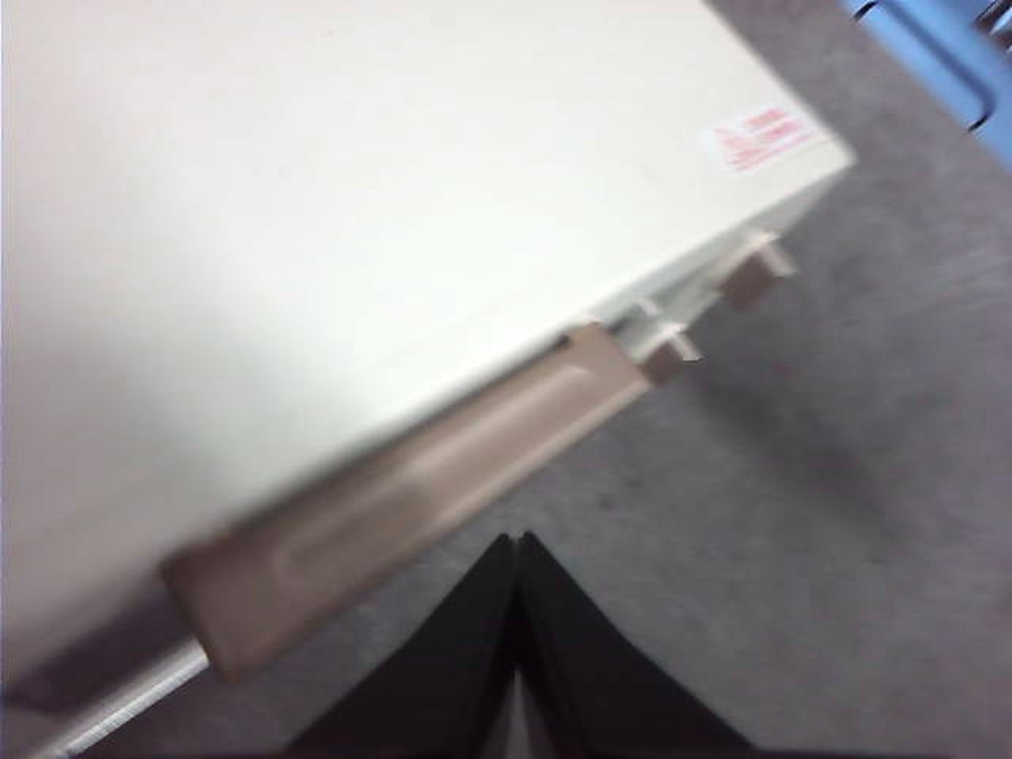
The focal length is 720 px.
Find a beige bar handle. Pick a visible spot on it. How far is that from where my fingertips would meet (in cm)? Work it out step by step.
Where the fingertips would meet: pixel (523, 553), depth ≈ 12.3 cm
Beige bar handle: pixel (426, 490), depth ≈ 17.6 cm
Ahead = object depth - fingertip depth = 17.6 - 12.3 = 5.3 cm
Right of the fingertips ≈ -2.4 cm
Down from the fingertips ≈ -0.3 cm
Total distance = sqrt(ahead^2 + right^2 + down^2) = sqrt(5.3^2 + (-2.4)^2 + (-0.3)^2) = 5.8 cm
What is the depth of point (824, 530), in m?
0.453
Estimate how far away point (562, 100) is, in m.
0.237
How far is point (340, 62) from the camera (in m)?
0.213
